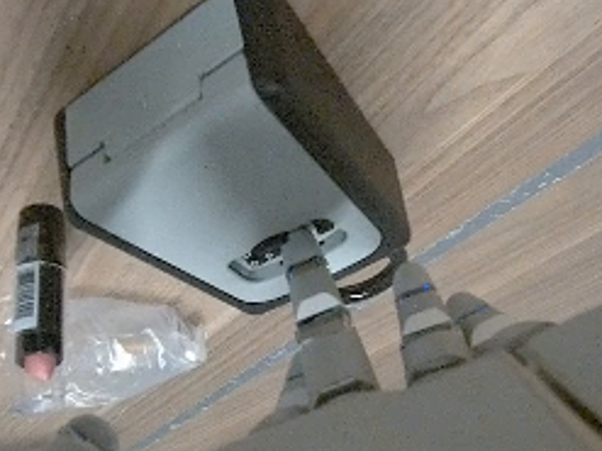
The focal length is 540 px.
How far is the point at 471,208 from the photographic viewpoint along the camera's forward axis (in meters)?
0.301

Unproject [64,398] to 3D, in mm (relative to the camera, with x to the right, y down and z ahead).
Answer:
(-118, 79, 258)

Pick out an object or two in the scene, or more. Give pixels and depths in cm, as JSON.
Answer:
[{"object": "combination lock", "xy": [230, 140], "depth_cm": 15.5}]

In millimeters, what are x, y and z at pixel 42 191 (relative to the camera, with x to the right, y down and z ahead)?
(-104, -12, 213)

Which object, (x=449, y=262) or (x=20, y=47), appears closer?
(x=20, y=47)

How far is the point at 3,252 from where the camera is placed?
0.238m

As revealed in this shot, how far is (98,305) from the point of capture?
276mm

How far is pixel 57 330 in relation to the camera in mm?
199

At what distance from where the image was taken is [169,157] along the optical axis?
156mm

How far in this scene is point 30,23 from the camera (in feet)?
0.515

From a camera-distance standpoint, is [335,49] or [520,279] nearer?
[335,49]

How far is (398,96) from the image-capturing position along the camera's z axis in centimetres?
21.7

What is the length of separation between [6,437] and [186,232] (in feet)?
1.214

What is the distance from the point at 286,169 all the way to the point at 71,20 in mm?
75

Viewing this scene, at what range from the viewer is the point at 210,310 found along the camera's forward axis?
0.329m

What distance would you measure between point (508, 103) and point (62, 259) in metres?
0.195

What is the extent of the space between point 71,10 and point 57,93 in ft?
0.101
